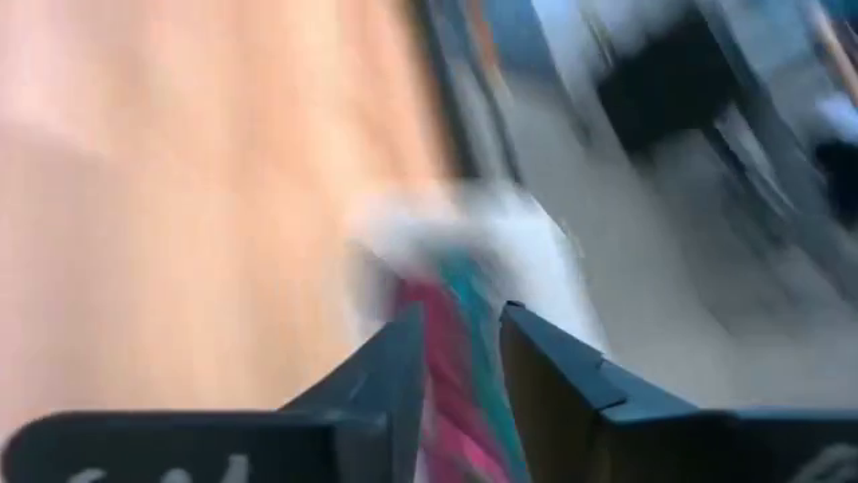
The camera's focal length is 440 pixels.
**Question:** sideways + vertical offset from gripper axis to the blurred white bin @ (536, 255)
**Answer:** right: 6.0cm, then down: 5.0cm

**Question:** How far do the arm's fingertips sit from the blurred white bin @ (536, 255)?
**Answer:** around 18.2cm

